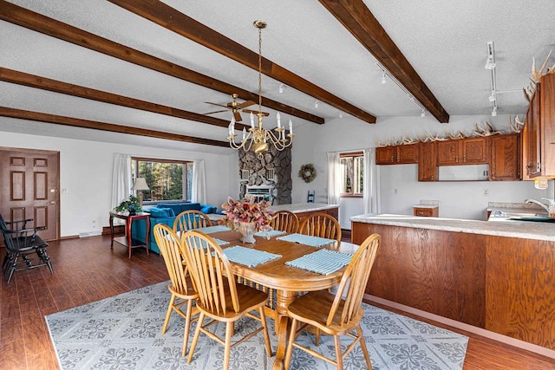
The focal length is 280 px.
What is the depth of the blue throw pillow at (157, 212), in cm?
503.9
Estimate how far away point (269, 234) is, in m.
2.734
